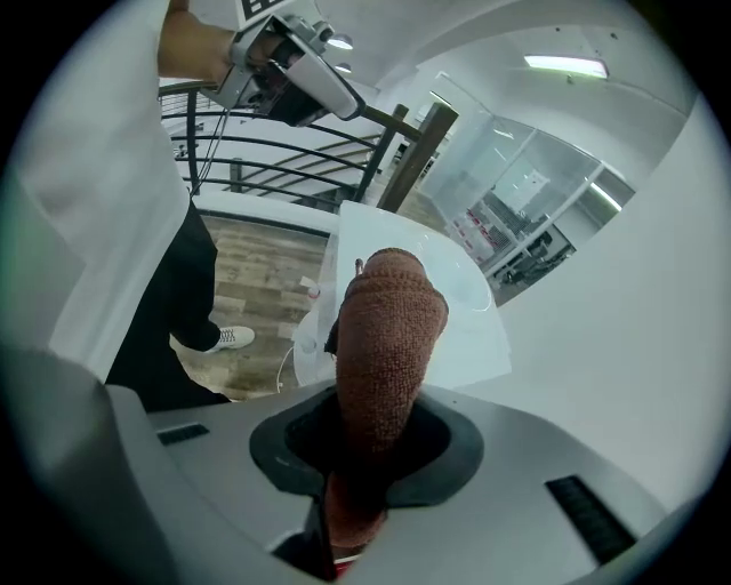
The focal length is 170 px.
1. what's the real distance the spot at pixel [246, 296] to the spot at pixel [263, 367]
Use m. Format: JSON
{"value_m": 0.444}
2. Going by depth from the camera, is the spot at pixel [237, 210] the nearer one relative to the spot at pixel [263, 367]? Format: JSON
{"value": false}
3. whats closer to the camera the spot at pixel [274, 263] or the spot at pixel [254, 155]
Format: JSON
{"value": "spot at pixel [274, 263]"}
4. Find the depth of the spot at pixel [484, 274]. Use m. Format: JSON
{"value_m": 2.256}
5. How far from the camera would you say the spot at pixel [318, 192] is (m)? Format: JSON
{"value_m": 2.417}
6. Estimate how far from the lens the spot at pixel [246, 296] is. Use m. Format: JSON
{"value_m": 0.920}
